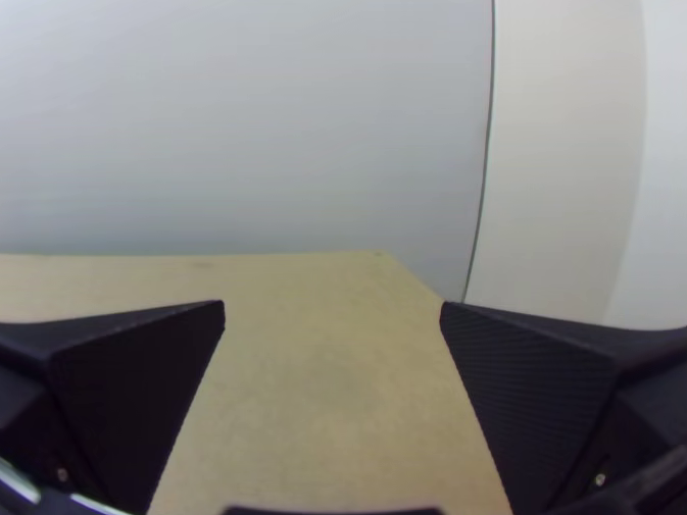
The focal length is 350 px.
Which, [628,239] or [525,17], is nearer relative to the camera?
[628,239]

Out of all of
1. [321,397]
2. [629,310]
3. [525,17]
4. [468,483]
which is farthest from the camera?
[525,17]

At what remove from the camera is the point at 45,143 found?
16.55 inches

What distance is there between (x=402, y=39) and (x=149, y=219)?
1.880 ft

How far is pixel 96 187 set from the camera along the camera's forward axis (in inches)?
19.00

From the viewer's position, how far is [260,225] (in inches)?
23.90

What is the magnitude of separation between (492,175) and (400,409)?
628mm

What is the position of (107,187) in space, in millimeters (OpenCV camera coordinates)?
(-402, -110, 491)

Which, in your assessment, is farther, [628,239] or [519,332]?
[628,239]

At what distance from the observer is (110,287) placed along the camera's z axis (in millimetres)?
397

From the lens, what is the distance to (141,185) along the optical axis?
512 millimetres

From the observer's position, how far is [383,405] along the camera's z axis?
27.0 centimetres

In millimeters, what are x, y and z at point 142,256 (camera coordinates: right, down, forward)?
(-327, 5, 506)

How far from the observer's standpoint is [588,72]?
436mm

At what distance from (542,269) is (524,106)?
1.102ft

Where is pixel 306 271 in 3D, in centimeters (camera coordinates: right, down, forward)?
(-5.4, 2.1, 51.5)

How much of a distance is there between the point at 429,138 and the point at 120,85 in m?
0.59

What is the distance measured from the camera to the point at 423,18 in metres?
0.56

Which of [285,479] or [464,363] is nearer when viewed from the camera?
[464,363]

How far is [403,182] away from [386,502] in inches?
23.14

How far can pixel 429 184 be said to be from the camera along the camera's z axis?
2.291 feet

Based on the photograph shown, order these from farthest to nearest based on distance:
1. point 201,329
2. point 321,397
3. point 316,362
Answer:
point 316,362 → point 321,397 → point 201,329

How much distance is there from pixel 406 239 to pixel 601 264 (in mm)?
398
